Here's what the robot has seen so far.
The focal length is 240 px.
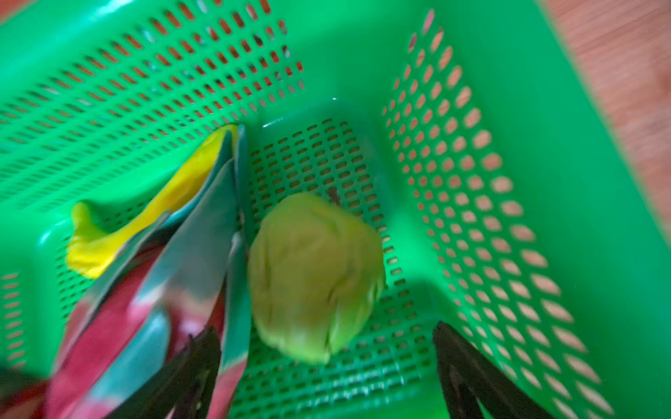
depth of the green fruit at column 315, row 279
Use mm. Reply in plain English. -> Roughly 104mm.
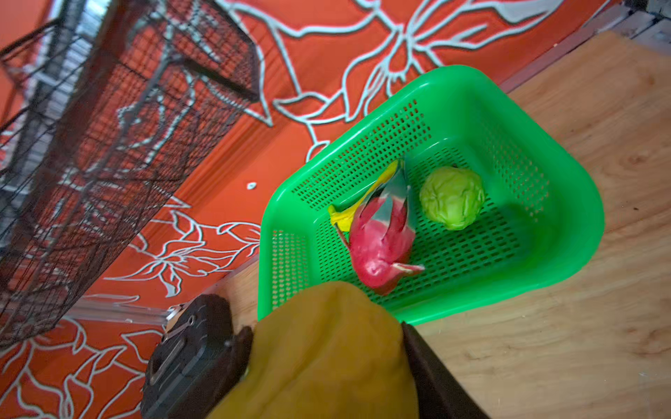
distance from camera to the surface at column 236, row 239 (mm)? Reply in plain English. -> About 551mm from the camera.
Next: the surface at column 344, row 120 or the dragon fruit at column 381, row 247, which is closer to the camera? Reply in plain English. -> That's the dragon fruit at column 381, row 247.
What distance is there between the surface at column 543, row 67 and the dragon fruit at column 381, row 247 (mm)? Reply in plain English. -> Just about 328mm.
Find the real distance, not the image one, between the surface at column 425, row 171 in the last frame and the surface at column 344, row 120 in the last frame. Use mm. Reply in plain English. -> 145mm
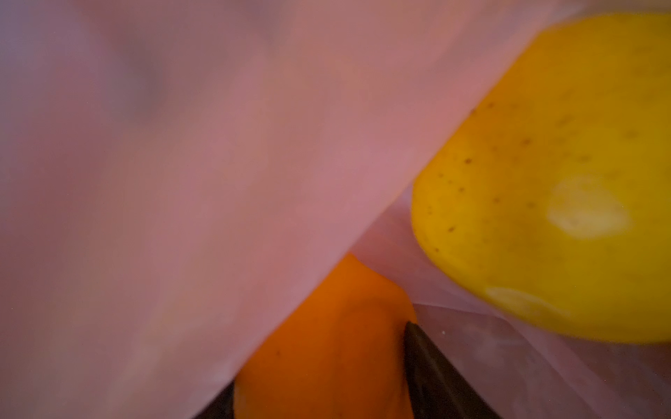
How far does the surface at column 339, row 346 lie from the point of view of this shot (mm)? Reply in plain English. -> Roughly 72mm.
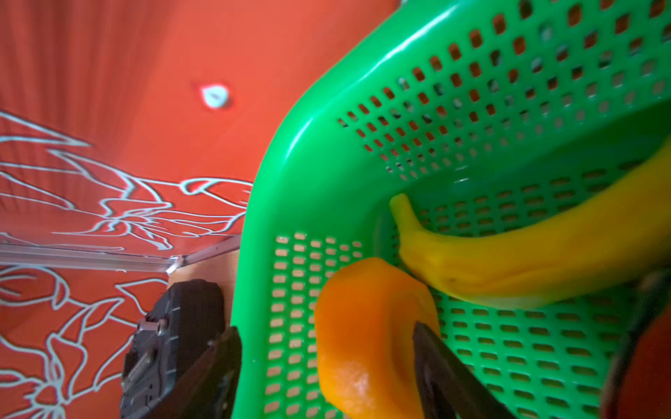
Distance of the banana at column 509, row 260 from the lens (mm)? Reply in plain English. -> Roughly 100mm from the viewpoint.
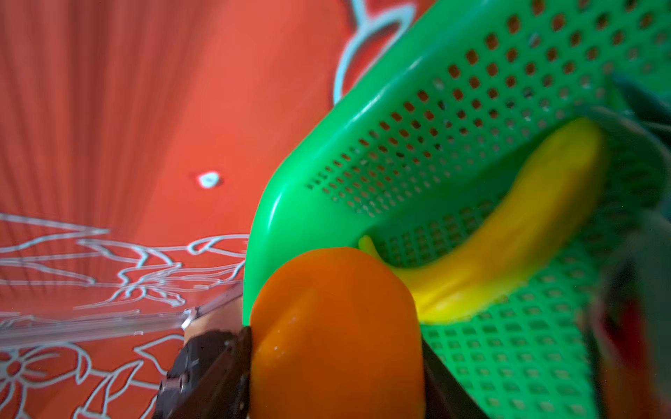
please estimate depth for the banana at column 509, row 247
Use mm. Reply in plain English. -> 112mm, roughly.
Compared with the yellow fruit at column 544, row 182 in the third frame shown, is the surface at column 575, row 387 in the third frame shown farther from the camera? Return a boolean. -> true
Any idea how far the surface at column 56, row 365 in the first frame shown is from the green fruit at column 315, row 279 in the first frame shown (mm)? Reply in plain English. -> 110mm
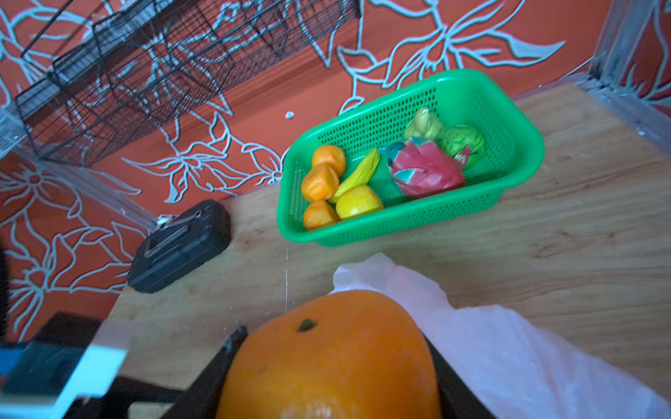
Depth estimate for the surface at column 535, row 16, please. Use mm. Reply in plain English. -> That's 387mm.
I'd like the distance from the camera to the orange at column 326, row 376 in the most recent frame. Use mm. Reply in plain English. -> Approximately 57mm.
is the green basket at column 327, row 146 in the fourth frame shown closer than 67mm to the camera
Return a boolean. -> false
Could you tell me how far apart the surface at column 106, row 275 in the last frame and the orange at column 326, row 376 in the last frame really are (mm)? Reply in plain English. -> Estimated: 899mm.
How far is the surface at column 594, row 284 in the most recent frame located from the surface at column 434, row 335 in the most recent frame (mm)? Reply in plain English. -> roughly 248mm
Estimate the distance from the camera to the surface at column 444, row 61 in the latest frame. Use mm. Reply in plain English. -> Roughly 440mm.
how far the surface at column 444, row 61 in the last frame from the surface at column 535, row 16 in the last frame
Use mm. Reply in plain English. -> About 141mm.
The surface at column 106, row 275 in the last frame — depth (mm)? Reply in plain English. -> Depth: 673mm.
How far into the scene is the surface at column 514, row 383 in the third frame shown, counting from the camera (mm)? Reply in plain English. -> Depth: 92mm.
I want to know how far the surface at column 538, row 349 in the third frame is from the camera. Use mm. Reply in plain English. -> Roughly 91mm from the viewpoint.
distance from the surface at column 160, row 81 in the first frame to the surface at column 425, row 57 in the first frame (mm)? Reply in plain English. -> That's roughly 135mm.
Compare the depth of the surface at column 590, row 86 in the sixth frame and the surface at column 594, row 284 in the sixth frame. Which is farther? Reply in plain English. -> The surface at column 590, row 86 in the sixth frame, I'd say.
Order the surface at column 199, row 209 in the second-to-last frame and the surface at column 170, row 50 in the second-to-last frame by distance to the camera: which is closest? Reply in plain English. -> The surface at column 170, row 50 in the second-to-last frame.
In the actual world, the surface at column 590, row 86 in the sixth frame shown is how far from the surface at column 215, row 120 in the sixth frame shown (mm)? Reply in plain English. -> My estimate is 736mm.
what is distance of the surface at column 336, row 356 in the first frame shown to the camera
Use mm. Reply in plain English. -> I'd say 150mm.
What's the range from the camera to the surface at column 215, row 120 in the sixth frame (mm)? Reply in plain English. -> The camera is 539mm from the surface at column 215, row 120 in the sixth frame.
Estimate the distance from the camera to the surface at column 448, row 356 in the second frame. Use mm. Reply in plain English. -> 261mm.
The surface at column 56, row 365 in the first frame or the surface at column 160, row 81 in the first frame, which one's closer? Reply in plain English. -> Going with the surface at column 56, row 365 in the first frame.
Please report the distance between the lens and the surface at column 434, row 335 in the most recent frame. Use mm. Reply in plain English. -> Roughly 157mm.
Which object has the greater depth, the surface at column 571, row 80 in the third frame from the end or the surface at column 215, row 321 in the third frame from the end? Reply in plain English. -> The surface at column 215, row 321 in the third frame from the end is more distant.
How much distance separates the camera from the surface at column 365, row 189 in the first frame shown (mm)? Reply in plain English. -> Approximately 156mm.
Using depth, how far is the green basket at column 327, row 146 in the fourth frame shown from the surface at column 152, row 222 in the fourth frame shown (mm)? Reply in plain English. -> ~355mm
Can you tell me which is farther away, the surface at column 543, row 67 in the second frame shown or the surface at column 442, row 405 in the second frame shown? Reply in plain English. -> It would be the surface at column 543, row 67 in the second frame shown.
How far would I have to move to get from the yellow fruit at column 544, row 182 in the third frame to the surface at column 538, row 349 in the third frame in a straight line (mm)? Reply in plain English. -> I get 79mm.
